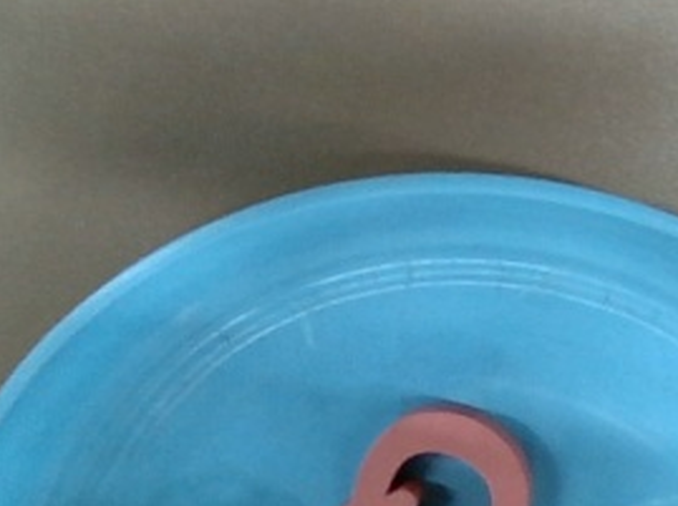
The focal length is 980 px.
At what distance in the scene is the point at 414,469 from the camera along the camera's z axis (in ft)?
0.602

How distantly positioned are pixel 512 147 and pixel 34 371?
0.091 m

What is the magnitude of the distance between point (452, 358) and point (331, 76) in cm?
5.6

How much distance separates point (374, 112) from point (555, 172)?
35 millimetres

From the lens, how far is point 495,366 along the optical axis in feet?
0.574

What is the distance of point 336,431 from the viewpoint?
185 millimetres

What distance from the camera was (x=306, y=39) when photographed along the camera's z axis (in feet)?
0.599

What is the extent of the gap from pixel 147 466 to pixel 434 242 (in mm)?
70

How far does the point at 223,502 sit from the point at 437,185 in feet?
0.254

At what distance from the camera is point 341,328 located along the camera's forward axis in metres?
0.178

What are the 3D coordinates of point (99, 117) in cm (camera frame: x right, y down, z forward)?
(-4.4, -2.6, 19.3)

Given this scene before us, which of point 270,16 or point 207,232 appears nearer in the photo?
point 207,232

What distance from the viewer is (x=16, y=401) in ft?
0.579

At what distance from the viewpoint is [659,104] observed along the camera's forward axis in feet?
0.556

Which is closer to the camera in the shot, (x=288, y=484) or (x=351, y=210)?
(x=351, y=210)

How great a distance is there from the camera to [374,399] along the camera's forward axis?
0.182 metres

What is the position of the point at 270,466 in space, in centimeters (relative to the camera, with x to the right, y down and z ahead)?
(-1.2, 4.0, 18.8)

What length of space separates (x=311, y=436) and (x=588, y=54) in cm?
8.7

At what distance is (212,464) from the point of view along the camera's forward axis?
0.621 ft

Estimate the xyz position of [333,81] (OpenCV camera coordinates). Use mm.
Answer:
(0, -32, 182)

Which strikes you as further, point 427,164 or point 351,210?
point 427,164
